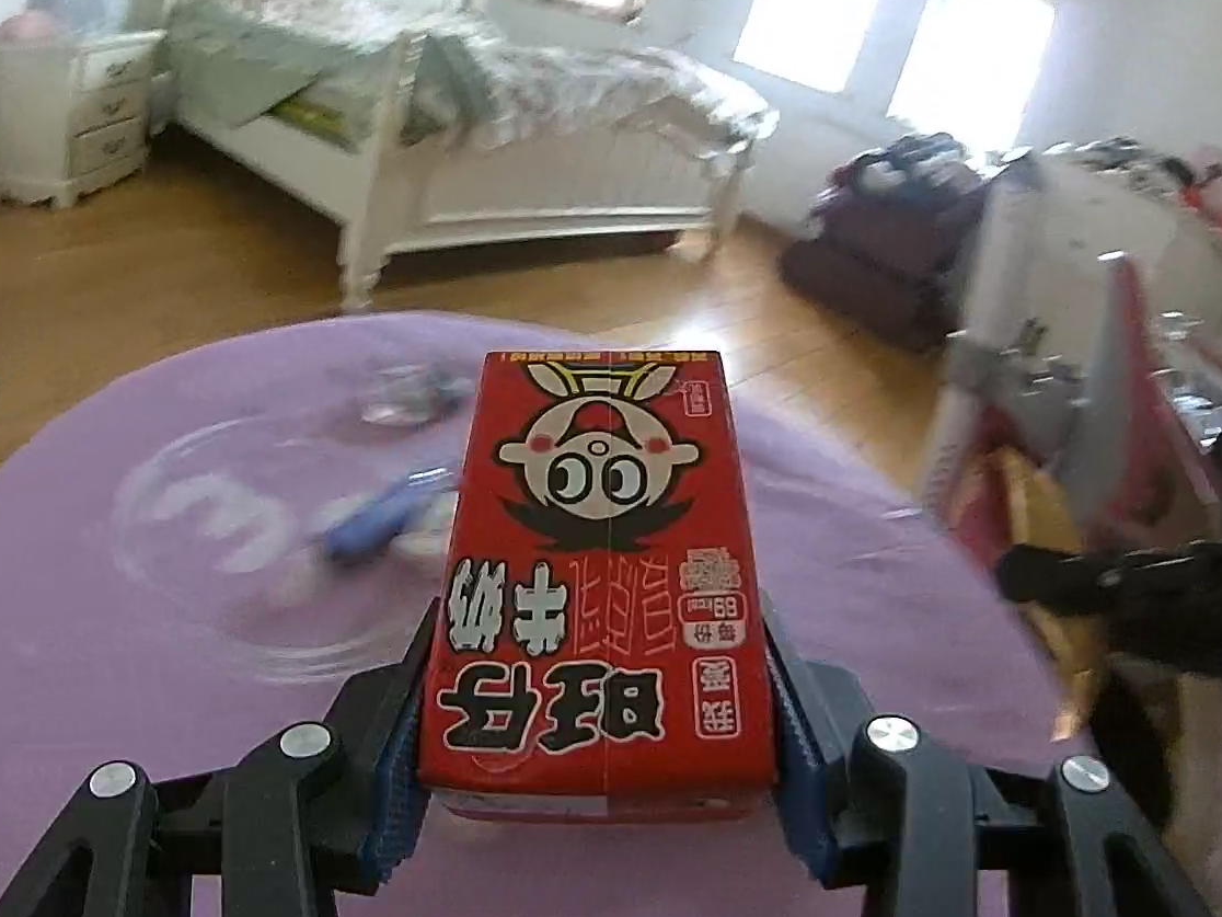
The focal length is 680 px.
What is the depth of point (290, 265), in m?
1.69
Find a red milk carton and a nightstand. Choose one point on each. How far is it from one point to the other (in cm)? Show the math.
Red milk carton: at (600, 644), depth ≈ 9.2 cm
Nightstand: at (70, 101), depth ≈ 144.2 cm
Gap in the image plane ≈ 203.4 cm
Depth gap = 144.2 - 9.2 = 135.0 cm
Total distance = √(gap in the image plane² + depth gap²) = √(203.4² + 135.0²) = 244.1 cm
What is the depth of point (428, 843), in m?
0.17
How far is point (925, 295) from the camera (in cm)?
260.0
